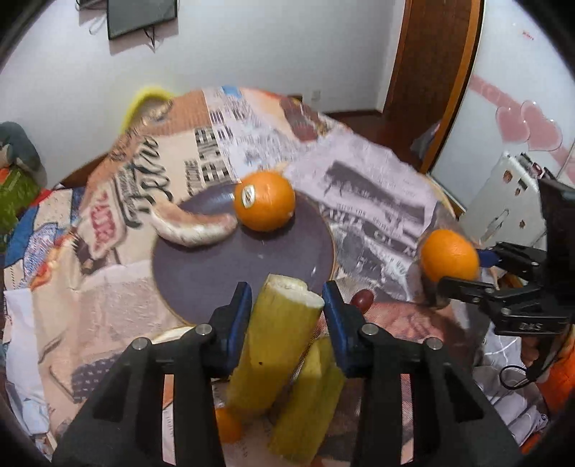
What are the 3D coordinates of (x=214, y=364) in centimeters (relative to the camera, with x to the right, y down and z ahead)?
(-2.5, 4.6, 6.3)

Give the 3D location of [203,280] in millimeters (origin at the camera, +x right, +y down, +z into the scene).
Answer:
(-83, 48, 203)

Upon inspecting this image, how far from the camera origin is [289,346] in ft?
0.324

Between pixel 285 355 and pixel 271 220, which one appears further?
pixel 271 220

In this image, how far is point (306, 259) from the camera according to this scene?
8.89 inches

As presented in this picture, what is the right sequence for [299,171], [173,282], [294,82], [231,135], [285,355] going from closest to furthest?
1. [285,355]
2. [173,282]
3. [299,171]
4. [231,135]
5. [294,82]

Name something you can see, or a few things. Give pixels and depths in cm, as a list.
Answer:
- dark plate (201, 287): 19.6 cm
- sticker (248, 196): 21.5 cm
- dark red grape (362, 299): 18.4 cm

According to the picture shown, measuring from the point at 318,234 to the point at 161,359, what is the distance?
0.202 meters

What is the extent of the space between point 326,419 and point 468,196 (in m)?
1.430

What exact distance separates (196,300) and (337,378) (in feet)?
0.452

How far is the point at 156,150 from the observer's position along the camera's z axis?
14.55 inches

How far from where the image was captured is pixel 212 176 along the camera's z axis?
1.106 ft

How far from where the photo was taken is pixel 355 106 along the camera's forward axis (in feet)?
6.158

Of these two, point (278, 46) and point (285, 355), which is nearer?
point (285, 355)

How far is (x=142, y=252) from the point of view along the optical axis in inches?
8.42

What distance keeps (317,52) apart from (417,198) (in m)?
1.610

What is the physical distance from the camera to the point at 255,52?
109.0cm

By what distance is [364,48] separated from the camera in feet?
4.468
